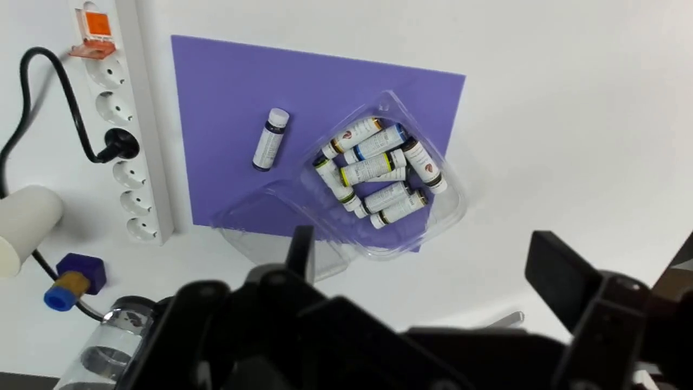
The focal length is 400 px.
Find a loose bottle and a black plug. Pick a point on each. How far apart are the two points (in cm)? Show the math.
Loose bottle: pixel (269, 142), depth ≈ 47.7 cm
Black plug: pixel (120, 145), depth ≈ 45.8 cm
Offset across the image ≈ 16.8 cm
Depth offset = 47.7 − 45.8 = 1.9 cm
Straight-line distance = √(offset across the image² + depth offset²) = √(16.8² + 1.9²) = 16.9 cm
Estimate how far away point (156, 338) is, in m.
0.090
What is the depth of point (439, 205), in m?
0.542
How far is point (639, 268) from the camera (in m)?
0.601
